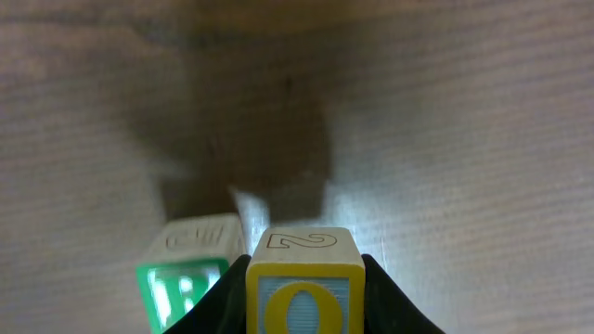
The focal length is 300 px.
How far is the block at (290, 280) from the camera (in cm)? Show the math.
True span ~ 2.8 cm
Edge pixels: (246, 280), (364, 280)
Span in pixels = 364 - 246 = 118 px
Depth = focal length * true span / span in pixels = 300 * 2.8 / 118 = 7.1 cm
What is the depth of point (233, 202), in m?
0.12
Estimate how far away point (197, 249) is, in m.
0.10
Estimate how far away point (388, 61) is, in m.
0.11
